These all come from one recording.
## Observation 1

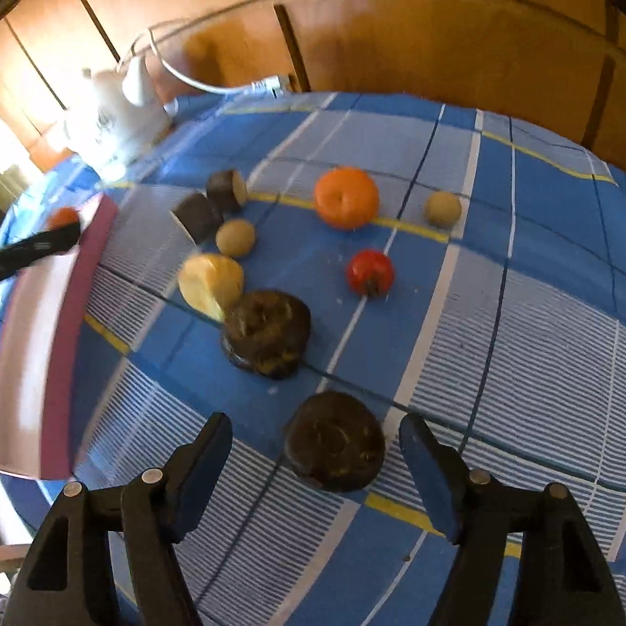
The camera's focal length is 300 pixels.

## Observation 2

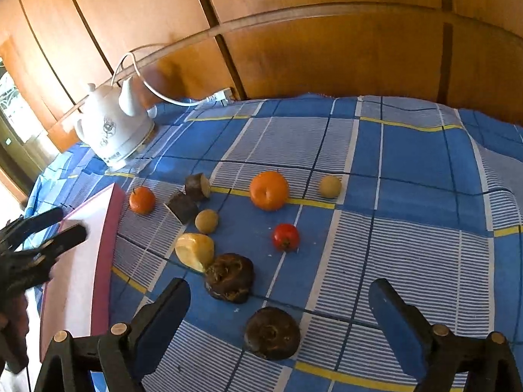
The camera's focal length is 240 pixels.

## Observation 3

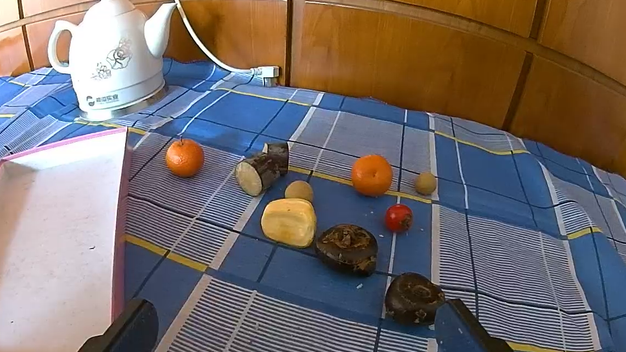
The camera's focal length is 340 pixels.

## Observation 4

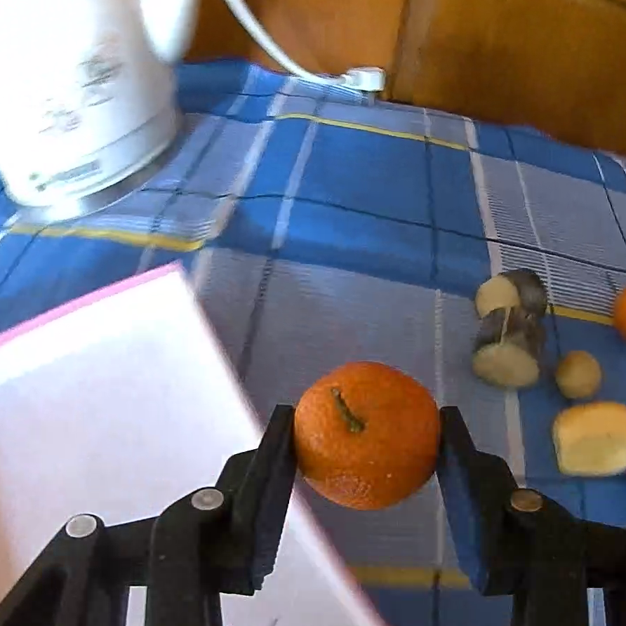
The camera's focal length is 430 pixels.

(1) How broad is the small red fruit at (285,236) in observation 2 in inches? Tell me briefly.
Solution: Somewhere near 1.0 inches.
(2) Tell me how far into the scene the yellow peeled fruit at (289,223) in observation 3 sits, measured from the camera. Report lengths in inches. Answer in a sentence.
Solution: I'd estimate 10.8 inches.
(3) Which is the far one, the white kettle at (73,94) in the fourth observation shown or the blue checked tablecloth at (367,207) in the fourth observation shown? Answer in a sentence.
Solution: It would be the blue checked tablecloth.
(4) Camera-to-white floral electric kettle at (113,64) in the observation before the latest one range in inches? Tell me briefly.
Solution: 15.4 inches.
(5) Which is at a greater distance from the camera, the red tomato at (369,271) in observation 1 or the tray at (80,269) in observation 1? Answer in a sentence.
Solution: The more distant is the tray.
